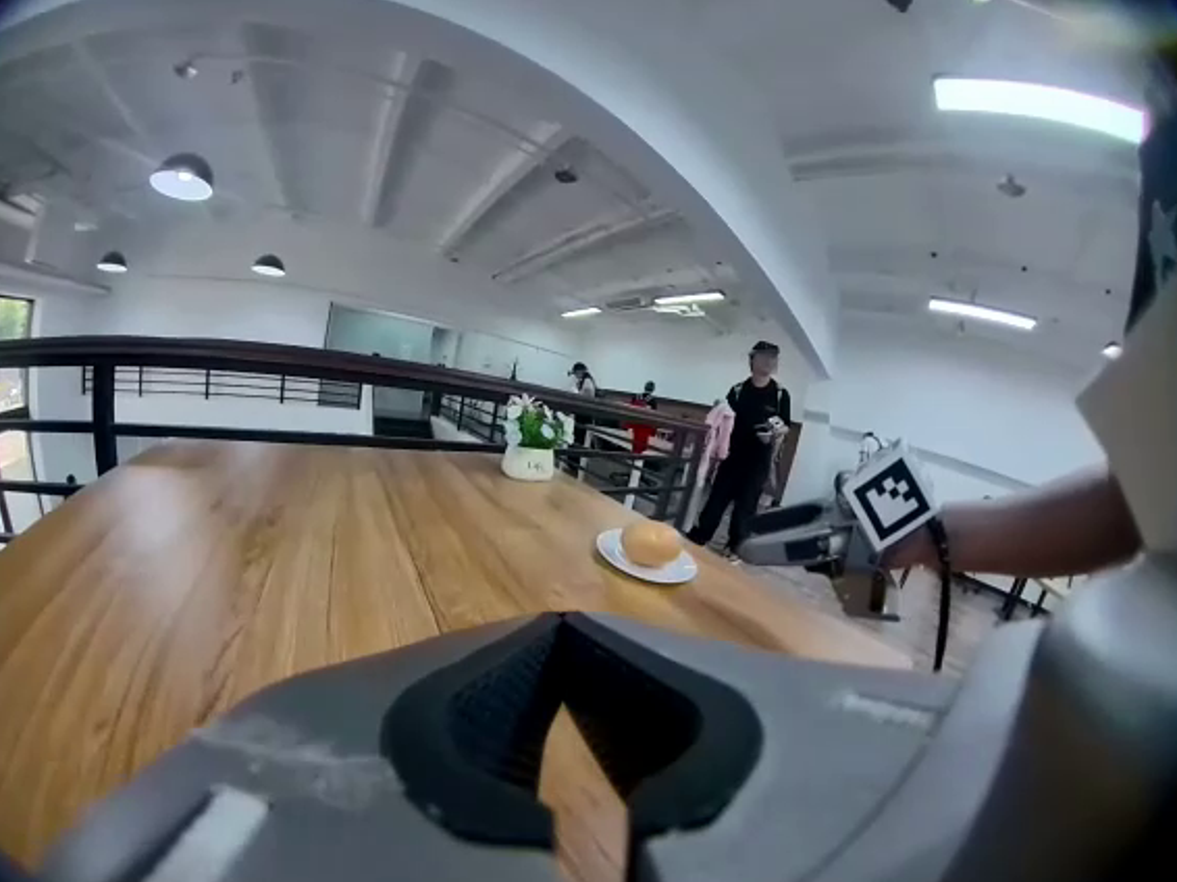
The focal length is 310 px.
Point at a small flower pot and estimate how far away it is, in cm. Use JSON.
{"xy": [527, 464], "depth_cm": 72.1}
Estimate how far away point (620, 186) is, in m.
2.731
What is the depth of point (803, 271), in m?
2.250
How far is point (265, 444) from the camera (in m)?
0.571
